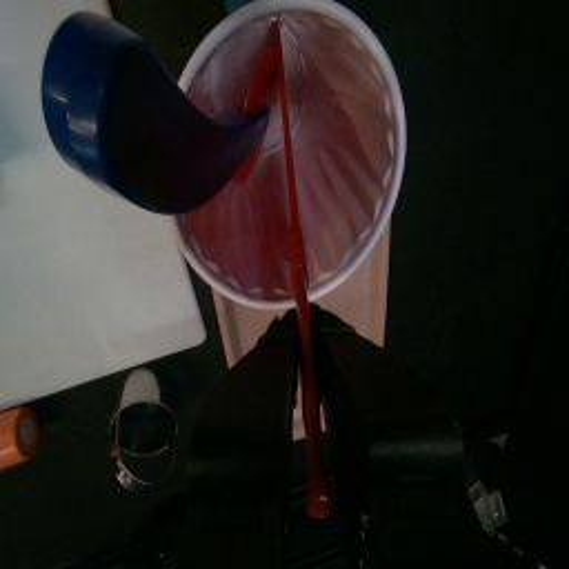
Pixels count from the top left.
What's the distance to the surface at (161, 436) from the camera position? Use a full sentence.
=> The depth of the surface at (161, 436) is 0.313 m.
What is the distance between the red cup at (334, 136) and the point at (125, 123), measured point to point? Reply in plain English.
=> Straight-line distance, the red cup at (334, 136) to the point at (125, 123): 0.130 m.
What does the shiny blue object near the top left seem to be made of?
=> It seems to be made of smooth, glossy plastic.
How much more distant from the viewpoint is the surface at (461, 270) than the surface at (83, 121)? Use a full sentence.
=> Measured from the camera, the surface at (461, 270) sits behind the surface at (83, 121) by 0.274 m.
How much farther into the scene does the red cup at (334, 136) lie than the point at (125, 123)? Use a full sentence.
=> From the viewpoint, the red cup at (334, 136) is farther than the point at (125, 123) by approximately 0.104 m.
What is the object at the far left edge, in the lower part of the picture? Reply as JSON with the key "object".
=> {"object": "orange cylinder-shaped item"}
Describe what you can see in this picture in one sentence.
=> My black gripper is around a thin red stick-like item that reaches into a pale-rimmed, reddish cup, with a thick blue handle-like object also sticking out of the cup and a white board off to the left.
